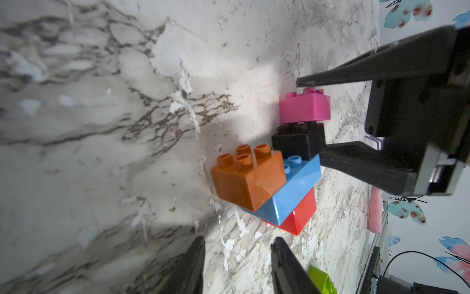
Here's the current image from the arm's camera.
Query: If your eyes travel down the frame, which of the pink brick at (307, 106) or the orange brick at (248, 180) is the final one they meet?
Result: the orange brick
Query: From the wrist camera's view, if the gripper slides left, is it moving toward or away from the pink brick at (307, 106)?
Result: away from
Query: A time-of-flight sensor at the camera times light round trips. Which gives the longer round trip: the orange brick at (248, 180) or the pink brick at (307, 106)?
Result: the pink brick
